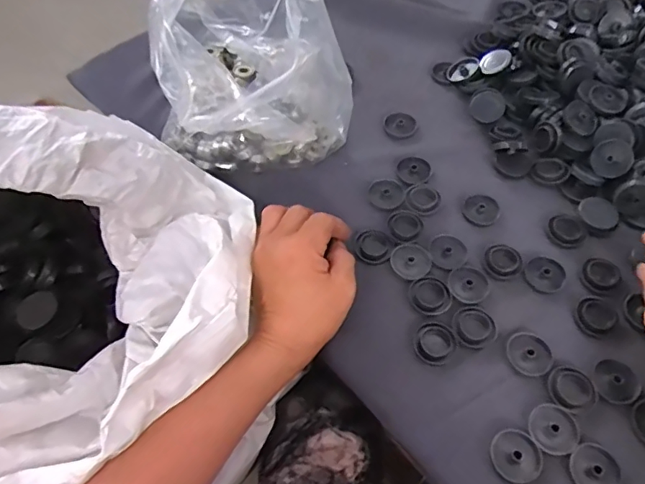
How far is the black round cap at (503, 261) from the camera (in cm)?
42.3
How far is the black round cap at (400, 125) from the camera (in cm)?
51.0
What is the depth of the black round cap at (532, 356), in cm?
38.1
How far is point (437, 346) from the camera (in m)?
0.39
